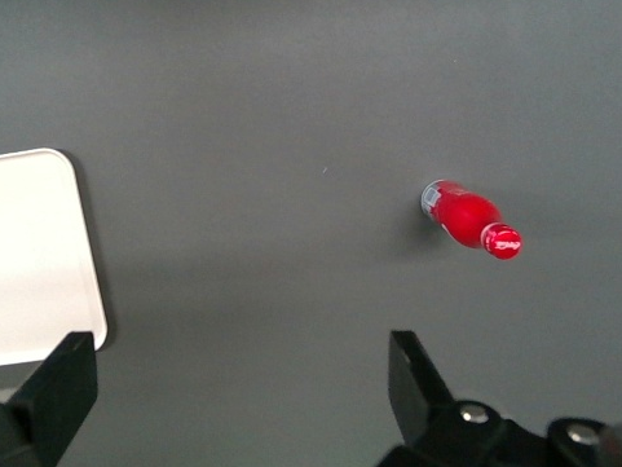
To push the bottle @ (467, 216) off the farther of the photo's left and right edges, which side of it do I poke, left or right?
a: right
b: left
a
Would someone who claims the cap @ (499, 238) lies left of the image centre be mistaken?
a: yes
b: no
a
